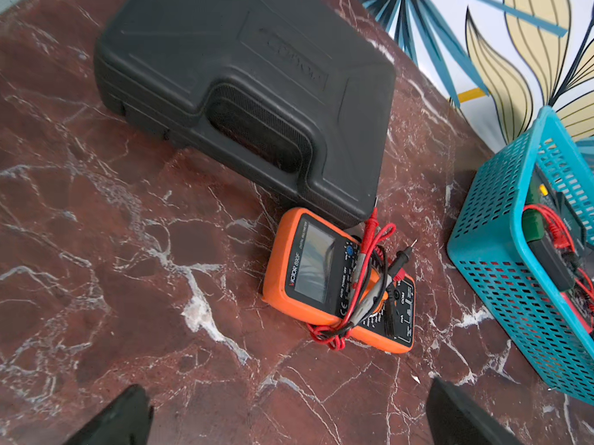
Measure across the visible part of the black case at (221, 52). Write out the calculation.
Real span ≈ 22.7 cm
Edge pixels: (124, 5), (386, 133)
Apparent span = √((386 − 124)² + (133 − 5)²) = 292 px
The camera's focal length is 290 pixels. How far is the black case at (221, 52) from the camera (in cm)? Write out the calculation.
Distance = focal length × real span ÷ apparent span = 290 × 22.7 ÷ 292 = 22.5 cm
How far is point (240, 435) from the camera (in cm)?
22.4
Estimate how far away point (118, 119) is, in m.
0.230
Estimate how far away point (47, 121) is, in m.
0.207
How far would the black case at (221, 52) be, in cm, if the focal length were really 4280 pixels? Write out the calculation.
Distance = focal length × real span ÷ apparent span = 4280 × 22.7 ÷ 292 = 332.7 cm
